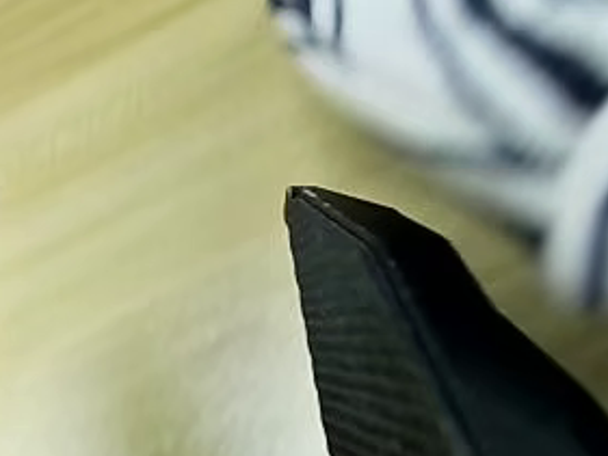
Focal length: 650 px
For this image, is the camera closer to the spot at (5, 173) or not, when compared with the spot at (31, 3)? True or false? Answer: True.
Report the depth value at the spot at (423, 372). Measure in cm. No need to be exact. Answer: 6
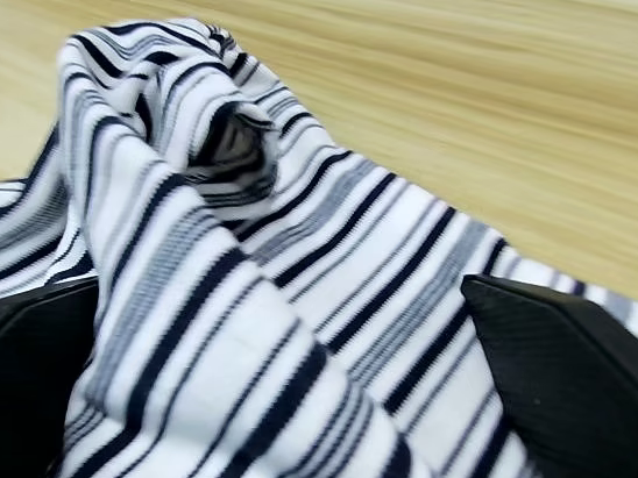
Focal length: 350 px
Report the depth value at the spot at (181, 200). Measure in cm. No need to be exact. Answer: 7
